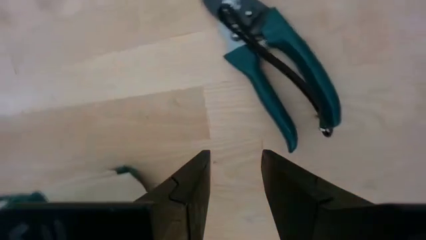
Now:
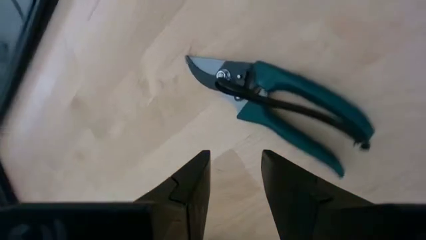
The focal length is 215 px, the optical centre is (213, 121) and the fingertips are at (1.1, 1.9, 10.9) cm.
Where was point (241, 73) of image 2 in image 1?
[253, 11]
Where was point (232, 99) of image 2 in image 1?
[227, 35]
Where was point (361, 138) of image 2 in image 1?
[329, 123]
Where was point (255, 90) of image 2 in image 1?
[256, 37]
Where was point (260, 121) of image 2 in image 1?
[246, 71]
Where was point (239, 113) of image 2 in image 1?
[229, 53]
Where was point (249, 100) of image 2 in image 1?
[247, 44]
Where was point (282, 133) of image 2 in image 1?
[261, 91]
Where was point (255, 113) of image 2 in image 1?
[245, 60]
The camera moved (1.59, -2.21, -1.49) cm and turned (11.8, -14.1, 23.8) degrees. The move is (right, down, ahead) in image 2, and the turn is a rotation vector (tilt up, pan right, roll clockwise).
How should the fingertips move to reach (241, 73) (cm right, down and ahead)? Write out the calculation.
Match in image 1: (253, 11)
Lens distortion: small
With the camera's turn undone = (253, 11) rotated by (-11.8, 14.1, -23.8) degrees = (265, 40)
Parallax in y = 40 - 73 = -33 px
Pixels from centre = 40 - 121 = -81 px
Depth = (focal length × move down - pixels from centre × move ahead) / parallax = (215 × (-2.21) - (-81) × (-1.49)) / (-33) = (-475.15 - 120.69) / (-33) = -595.84 / (-33) = 18.1 cm
Right of the camera = (x - centre x) × depth / focal length = (241 - 213) × 18.1 / 215 = 2.4 cm
Down from the camera = (y - centre y) × depth / focal length = (73 - 121) × 18.1 / 215 = -4.0 cm
From the fingertips = (right, down, depth) - fingertips = (2.4, -4.0, 18.1) - (1.1, 1.9, 10.9) = (1.3, -5.9, 7.2) cm
Between the fingers? no
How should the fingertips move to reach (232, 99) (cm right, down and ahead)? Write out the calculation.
Match in image 1: (227, 35)
Lens distortion: small
With the camera's turn undone = (227, 35) rotated by (-11.8, 14.1, -23.8) degrees = (252, 71)
Parallax in y = 71 - 99 = -28 px
Pixels from centre = 71 - 121 = -50 px
Depth = (focal length × move down - pixels from centre × move ahead) / parallax = (215 × (-2.21) - (-50) × (-1.49)) / (-28) = (-475.15 - 74.5) / (-28) = -549.65 / (-28) = 19.6 cm
Right of the camera = (x - centre x) × depth / focal length = (232 - 213) × 19.6 / 215 = 1.7 cm
Down from the camera = (y - centre y) × depth / focal length = (99 - 121) × 19.6 / 215 = -2.0 cm
From the fingertips = (right, down, depth) - fingertips = (1.7, -2.0, 19.6) - (1.1, 1.9, 10.9) = (0.6, -3.9, 8.7) cm
Between the fingers? no
